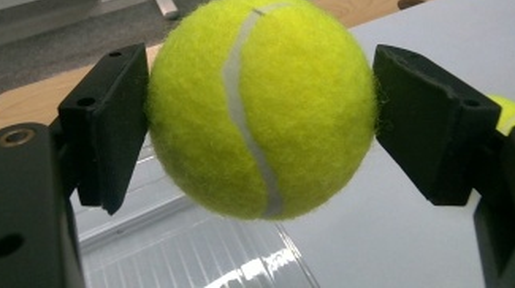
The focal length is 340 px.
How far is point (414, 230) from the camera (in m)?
0.252
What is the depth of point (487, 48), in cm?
39.5
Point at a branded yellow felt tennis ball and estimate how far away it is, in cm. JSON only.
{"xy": [262, 98], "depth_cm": 8.5}
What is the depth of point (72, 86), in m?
0.383
